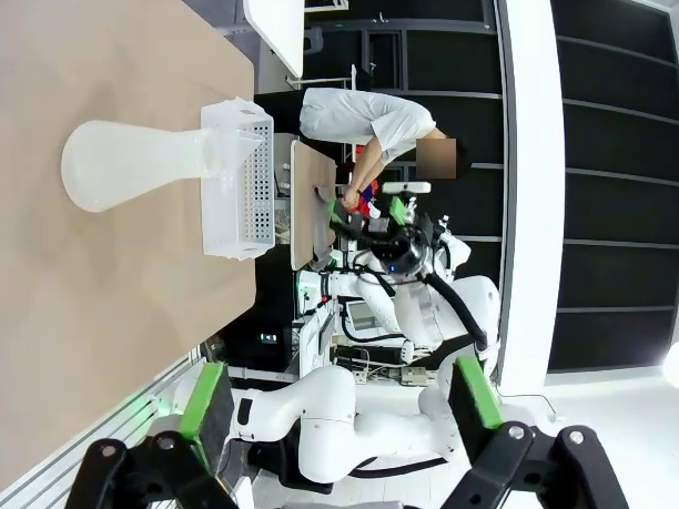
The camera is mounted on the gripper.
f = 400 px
(1) Give me the depth of the flask at pixel column 139, row 164. Measure in m. Format: JSON
Solution: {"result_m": 0.36}
(2) Which object, point column 252, row 112 or point column 533, row 327, has more distance to the camera? Format: JSON
Solution: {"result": "point column 533, row 327"}
(3) Estimate the true distance between point column 252, row 112 and the flask at pixel column 139, row 164. Measure in m. Format: JSON
Solution: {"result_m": 0.44}
(4) Need depth of point column 147, row 276 from the camera. Measure in m. Format: JSON
Solution: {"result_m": 0.52}
(5) Any idea how far point column 512, row 273 is from point column 485, row 138? Measure in m. Format: JSON
Solution: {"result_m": 1.63}
(6) Let me check the distance from point column 147, row 276 to point column 533, row 327. Measure in m. Format: JSON
Solution: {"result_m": 4.61}
(7) How far away from the viewer does point column 512, row 273 sit? Measure in m. Format: JSON
Solution: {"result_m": 4.29}
